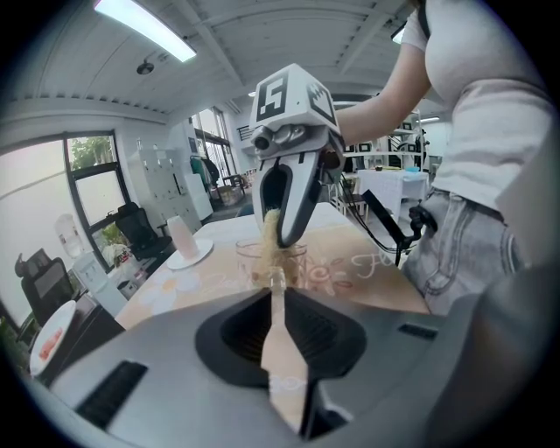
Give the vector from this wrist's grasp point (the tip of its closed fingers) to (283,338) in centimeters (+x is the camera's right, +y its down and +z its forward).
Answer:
(-0.1, 9.4, 2.7)

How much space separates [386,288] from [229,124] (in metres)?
5.852

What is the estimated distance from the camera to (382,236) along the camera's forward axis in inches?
56.49

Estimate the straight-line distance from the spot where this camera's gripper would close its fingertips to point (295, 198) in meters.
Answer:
0.082

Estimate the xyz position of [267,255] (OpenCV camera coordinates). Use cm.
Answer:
(-1.0, 3.3, 12.9)

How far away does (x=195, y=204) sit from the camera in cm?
237.9

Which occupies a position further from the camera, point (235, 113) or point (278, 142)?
point (235, 113)

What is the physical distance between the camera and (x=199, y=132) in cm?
316.0

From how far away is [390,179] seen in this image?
1238 millimetres

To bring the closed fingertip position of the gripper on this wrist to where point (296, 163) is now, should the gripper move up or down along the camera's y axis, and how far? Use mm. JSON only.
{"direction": "up", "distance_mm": 118}

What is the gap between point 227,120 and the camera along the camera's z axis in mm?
4036

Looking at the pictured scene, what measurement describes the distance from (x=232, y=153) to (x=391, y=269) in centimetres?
556.2

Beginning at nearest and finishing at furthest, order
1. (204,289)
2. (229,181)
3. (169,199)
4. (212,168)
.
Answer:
1. (204,289)
2. (169,199)
3. (212,168)
4. (229,181)

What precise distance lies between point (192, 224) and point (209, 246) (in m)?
2.343

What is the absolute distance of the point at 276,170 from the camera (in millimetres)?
158

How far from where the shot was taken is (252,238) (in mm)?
393

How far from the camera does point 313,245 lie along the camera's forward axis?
301mm

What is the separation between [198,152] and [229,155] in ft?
5.807

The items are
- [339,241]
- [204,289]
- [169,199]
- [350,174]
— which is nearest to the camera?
[204,289]

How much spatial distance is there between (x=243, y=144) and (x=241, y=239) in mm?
5556

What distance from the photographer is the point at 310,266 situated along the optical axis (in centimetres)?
24.3

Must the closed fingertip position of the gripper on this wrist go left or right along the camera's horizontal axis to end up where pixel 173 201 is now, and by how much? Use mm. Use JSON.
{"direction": "left", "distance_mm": 1756}

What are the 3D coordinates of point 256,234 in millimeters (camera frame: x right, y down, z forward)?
(-65, 34, 414)

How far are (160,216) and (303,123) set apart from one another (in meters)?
2.322

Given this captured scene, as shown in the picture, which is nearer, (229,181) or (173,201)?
(173,201)

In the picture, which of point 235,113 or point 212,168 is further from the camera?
point 235,113

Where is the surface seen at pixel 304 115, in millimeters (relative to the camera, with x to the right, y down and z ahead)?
(23, -94, 96)
